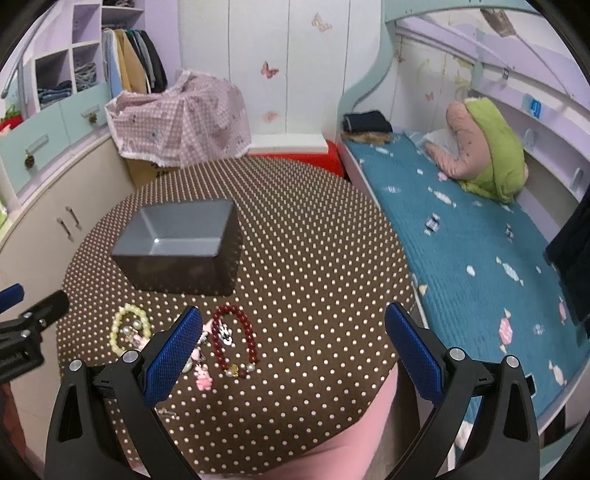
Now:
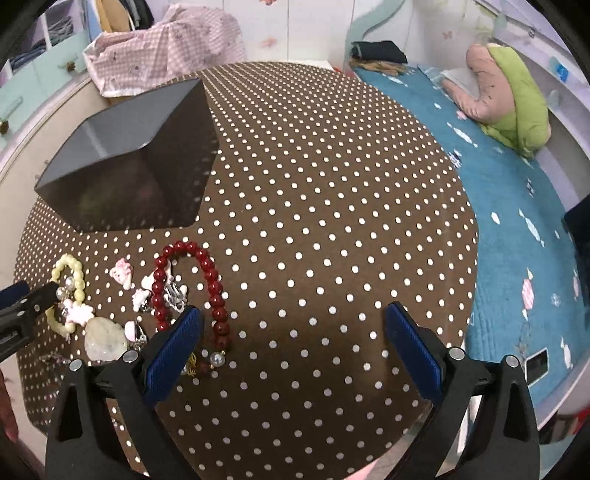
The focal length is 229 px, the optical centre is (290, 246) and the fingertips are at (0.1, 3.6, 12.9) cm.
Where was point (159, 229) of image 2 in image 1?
[209, 296]
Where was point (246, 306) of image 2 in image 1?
[266, 341]
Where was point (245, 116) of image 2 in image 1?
[258, 218]
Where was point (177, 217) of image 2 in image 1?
[221, 289]
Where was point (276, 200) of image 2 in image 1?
[281, 283]
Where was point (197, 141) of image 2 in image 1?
[230, 239]
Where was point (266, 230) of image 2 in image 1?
[277, 300]
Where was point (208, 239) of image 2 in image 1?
[242, 304]
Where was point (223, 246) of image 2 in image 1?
[252, 308]
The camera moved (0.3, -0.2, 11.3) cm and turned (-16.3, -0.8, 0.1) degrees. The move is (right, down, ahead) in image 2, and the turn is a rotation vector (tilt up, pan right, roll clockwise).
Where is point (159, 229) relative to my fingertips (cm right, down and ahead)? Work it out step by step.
Match in image 1: (209, 296)
Lens distortion: too large to triangulate
Depth ~ 14.5 cm
Right of the camera ~ -9.4 cm
Down from the camera ~ -1.2 cm
Offset = (right, down, depth) - fingertips = (-9.4, -1.2, 14.5) - (0.1, 3.6, 12.9) = (-9.5, -4.8, 1.6) cm
Would the fingertips close on that exact spot? no
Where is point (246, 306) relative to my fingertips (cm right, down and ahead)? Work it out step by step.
Match in image 1: (266, 341)
Lens distortion: too large to triangulate
Depth ~ 11.9 cm
Right of the camera ~ -2.4 cm
Down from the camera ~ 3.3 cm
Offset = (right, down, depth) - fingertips = (-2.4, 3.3, 11.9) - (0.1, 3.6, 12.9) = (-2.5, -0.3, -1.0) cm
Would the fingertips close on that exact spot? maybe
